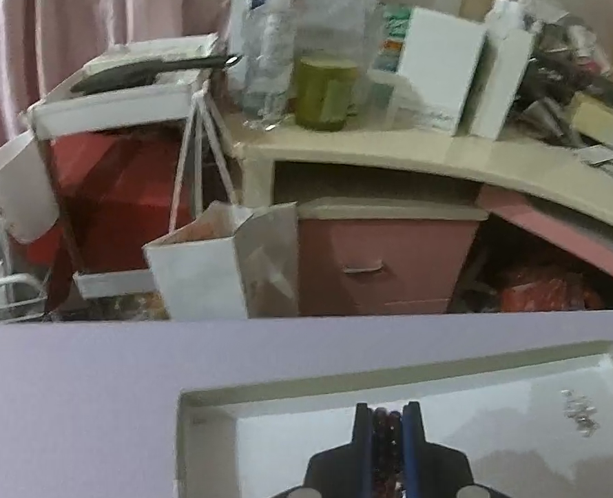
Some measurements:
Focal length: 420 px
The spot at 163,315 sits 593 mm from the camera.
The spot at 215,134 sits 469 mm from the camera.
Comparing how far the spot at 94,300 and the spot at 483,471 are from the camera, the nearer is the spot at 483,471.
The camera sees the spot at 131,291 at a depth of 564 mm.
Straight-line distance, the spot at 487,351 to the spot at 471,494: 219 mm.
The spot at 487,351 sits 267 mm from the camera.
